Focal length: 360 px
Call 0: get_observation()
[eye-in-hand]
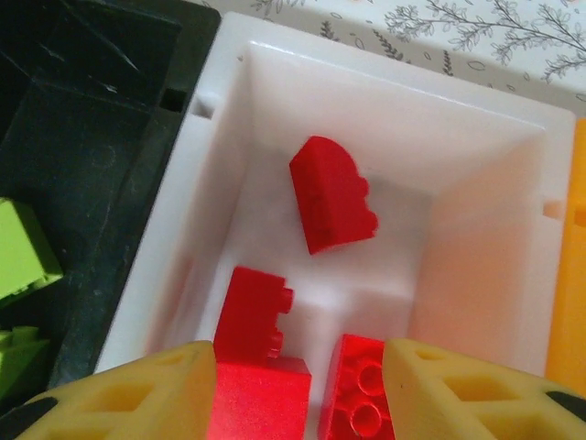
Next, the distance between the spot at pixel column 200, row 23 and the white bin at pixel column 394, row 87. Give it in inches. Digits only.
2.5
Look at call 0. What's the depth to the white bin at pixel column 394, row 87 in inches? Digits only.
4.5
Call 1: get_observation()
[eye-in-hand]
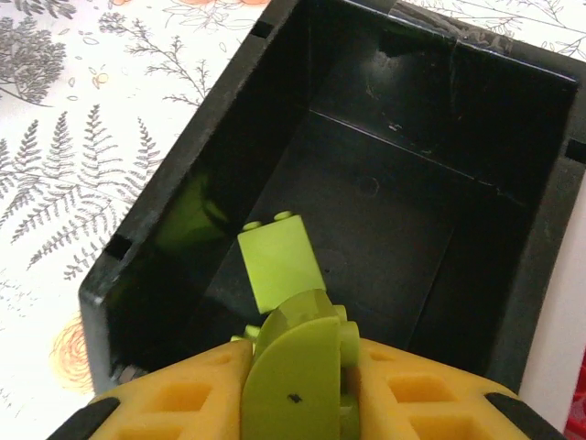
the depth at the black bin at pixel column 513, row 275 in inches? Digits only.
4.0
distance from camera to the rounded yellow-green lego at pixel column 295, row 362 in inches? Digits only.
2.7
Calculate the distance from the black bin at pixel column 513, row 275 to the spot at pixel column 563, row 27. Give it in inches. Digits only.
8.1
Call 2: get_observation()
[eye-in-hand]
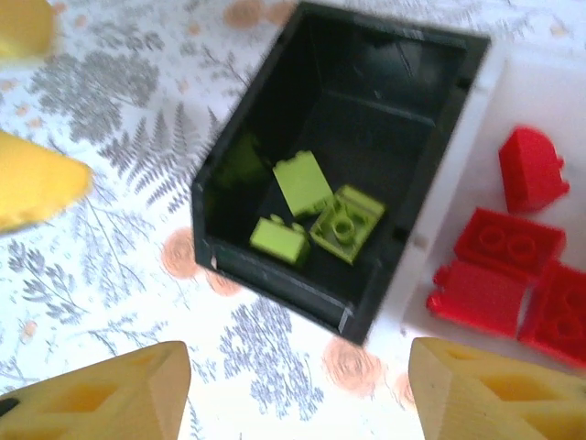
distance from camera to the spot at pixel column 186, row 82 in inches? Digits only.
13.0
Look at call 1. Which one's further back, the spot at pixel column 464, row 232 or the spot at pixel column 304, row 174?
spot at pixel column 304, row 174
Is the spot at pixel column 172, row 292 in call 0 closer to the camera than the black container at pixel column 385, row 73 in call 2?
yep
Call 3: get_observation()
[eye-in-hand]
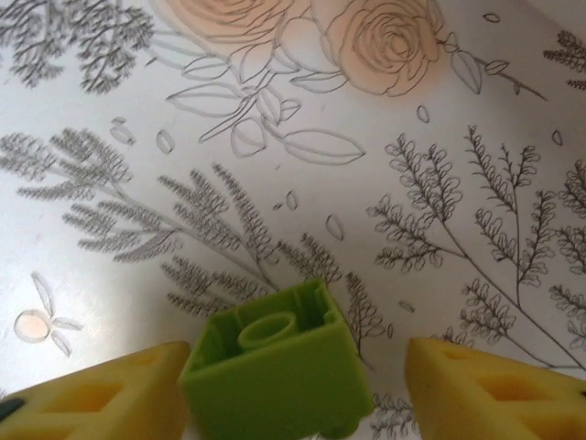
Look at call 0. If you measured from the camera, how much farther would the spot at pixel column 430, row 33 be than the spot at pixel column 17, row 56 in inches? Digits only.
1.9
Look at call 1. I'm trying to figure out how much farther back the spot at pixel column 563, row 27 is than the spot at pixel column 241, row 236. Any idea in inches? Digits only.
2.0
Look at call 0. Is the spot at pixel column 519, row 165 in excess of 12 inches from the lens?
nope
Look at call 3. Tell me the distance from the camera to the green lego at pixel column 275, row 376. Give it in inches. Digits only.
2.5
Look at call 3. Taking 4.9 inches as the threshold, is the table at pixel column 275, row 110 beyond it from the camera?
nope
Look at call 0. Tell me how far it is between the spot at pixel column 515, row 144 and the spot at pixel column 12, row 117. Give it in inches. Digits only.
8.9
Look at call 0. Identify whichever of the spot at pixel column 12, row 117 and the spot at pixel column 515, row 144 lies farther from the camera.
spot at pixel column 12, row 117
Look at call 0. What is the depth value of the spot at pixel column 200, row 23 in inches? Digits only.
4.4
